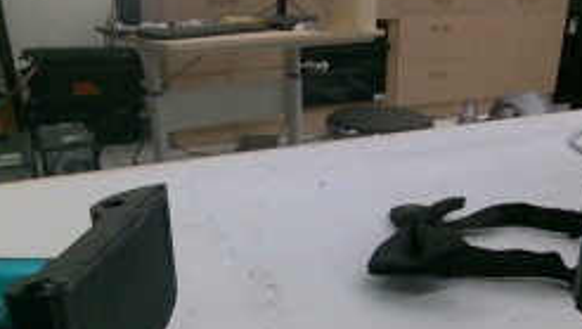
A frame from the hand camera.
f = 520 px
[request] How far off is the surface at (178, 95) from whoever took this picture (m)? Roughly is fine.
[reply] 1.92 m
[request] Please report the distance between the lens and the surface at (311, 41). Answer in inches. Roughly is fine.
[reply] 64 in
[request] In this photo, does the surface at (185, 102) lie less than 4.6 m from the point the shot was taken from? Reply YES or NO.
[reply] YES
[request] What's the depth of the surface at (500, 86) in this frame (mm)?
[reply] 3231 mm
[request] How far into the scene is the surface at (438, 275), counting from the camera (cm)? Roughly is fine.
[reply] 25 cm
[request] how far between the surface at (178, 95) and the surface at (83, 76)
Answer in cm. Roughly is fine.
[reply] 85 cm
